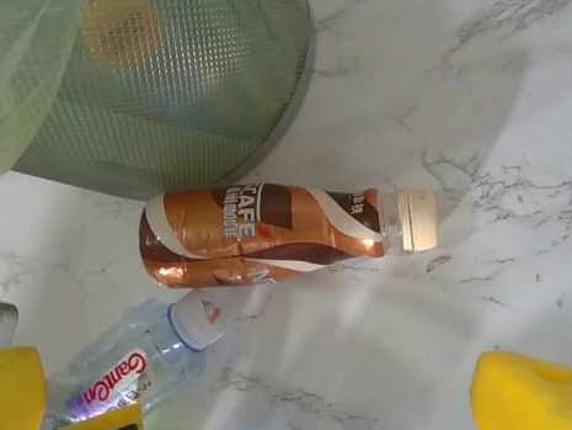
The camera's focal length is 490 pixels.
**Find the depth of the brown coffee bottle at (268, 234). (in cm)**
25.6 cm

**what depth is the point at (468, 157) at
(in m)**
0.277 m

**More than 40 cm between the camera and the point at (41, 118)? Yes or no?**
No

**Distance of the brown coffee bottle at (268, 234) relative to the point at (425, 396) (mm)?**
118 mm

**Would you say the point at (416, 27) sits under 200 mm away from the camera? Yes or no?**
No

